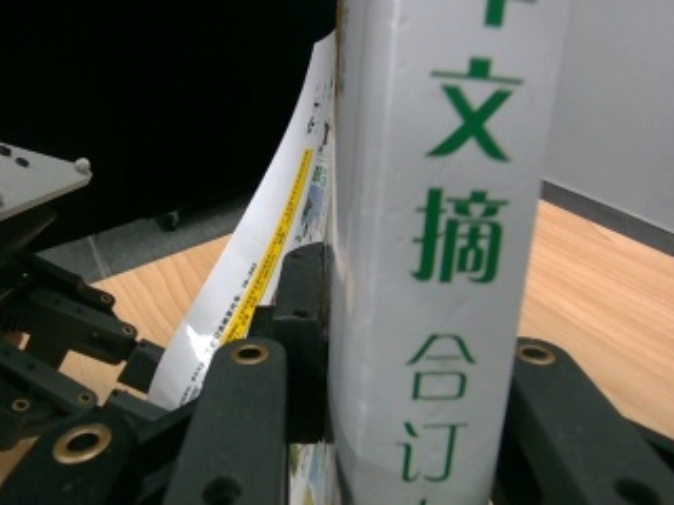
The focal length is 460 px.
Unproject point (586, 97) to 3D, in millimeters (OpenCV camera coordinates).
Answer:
(750, -466, 1386)

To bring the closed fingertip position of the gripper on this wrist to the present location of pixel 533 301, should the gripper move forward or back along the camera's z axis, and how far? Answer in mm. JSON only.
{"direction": "forward", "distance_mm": 230}

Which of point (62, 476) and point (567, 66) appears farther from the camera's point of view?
point (567, 66)

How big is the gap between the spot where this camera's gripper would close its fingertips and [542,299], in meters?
0.28

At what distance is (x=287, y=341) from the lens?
0.260 feet

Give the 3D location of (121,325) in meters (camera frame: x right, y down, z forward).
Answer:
(-0.107, 0.036, 0.223)

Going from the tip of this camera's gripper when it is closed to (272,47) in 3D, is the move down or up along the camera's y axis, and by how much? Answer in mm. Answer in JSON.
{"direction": "up", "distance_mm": 614}

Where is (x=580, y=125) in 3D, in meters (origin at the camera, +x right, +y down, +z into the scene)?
(0.756, -0.397, 1.435)

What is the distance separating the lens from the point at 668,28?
3.812ft

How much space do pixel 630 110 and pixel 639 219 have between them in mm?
326

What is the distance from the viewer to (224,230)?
1562 mm

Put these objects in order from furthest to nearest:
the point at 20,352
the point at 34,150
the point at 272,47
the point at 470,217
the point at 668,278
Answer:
the point at 272,47 → the point at 34,150 → the point at 668,278 → the point at 20,352 → the point at 470,217

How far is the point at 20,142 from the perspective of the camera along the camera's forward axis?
3.570ft

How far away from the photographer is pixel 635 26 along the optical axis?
121.7 cm

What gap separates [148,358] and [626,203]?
1.55 meters

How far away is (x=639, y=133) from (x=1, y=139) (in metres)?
1.68

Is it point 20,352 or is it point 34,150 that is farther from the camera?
point 34,150

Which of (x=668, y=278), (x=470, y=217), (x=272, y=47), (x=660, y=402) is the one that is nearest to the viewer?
(x=470, y=217)

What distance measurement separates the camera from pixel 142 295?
35.9 centimetres

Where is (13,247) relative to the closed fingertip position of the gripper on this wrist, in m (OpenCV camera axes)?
(-0.127, -0.008, 0.054)

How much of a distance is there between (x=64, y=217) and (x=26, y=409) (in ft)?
4.20

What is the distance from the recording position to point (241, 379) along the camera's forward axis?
6.7cm

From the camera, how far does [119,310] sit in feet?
1.14

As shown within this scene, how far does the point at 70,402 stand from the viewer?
16.9 cm

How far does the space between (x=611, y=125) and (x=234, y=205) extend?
49.40 inches

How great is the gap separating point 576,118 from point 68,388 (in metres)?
1.60

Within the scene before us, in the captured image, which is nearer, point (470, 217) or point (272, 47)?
point (470, 217)
